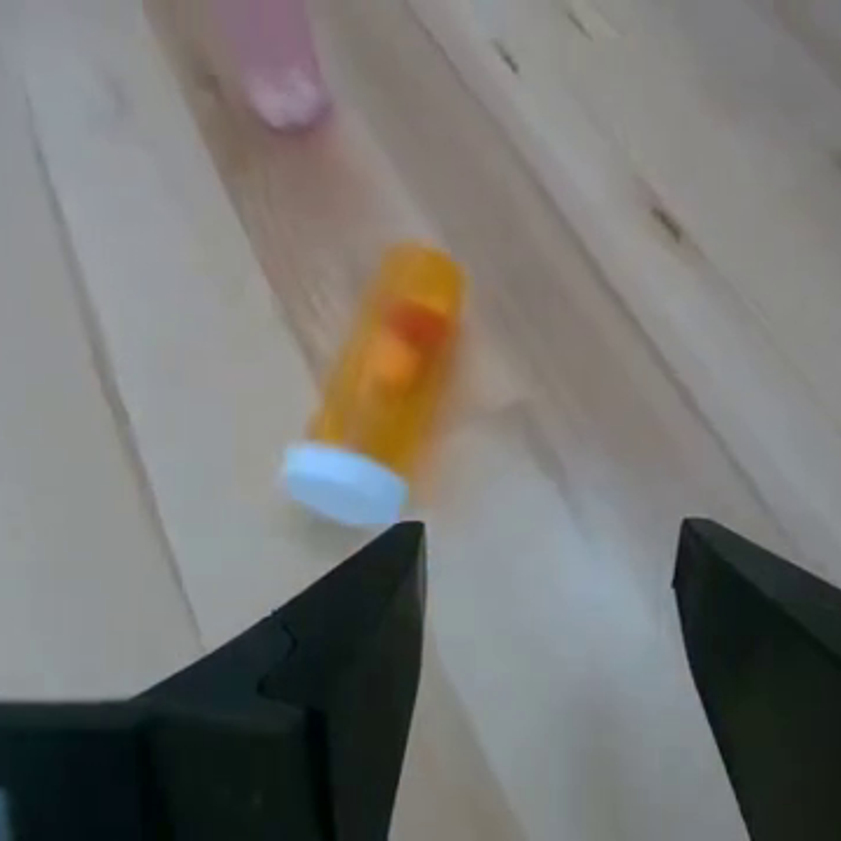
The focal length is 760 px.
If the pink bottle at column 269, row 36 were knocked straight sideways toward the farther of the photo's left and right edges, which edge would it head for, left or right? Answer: Right.
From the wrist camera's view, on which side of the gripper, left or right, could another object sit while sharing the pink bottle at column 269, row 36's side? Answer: Left.
